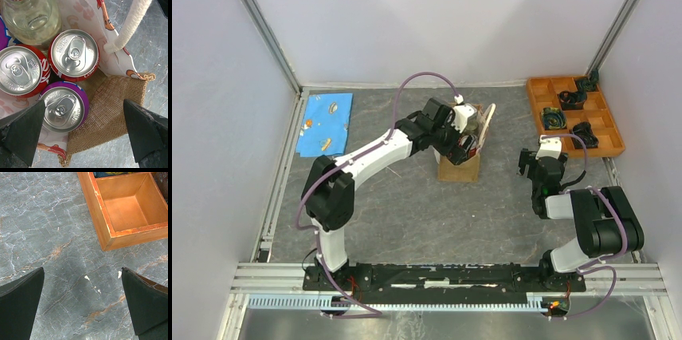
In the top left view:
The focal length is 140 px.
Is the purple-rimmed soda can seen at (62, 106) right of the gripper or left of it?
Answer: left
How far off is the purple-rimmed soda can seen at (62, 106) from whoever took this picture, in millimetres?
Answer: ~155 millimetres
